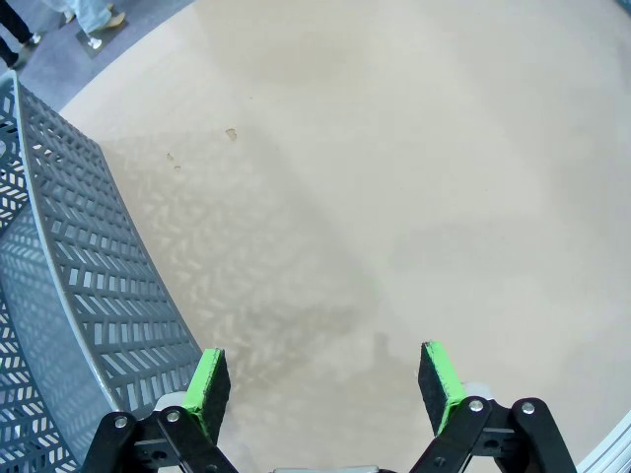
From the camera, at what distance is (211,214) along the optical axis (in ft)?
0.891

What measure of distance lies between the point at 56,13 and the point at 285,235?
9.192 feet

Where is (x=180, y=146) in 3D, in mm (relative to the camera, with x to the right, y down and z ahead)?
(-115, -80, 287)

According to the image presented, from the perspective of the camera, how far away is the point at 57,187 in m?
0.188

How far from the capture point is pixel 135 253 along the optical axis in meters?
0.254

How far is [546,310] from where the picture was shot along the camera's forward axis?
0.224 meters

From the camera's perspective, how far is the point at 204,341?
0.256m

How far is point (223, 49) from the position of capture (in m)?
0.300

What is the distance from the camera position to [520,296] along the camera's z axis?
22.9 cm

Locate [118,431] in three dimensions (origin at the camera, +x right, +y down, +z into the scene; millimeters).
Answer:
(-55, 54, 80)

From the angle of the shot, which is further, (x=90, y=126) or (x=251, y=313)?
(x=90, y=126)

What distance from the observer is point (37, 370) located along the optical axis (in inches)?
10.59

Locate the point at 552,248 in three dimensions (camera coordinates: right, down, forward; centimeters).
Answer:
(18.2, 0.8, 23.0)

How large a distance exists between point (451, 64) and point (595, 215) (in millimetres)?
177

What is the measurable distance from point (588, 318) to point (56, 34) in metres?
2.738

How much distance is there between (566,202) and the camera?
234 mm

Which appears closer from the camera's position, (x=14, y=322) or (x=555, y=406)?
(x=555, y=406)

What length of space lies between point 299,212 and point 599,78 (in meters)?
0.327

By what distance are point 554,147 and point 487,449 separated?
0.841 ft

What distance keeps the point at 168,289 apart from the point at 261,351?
91 mm
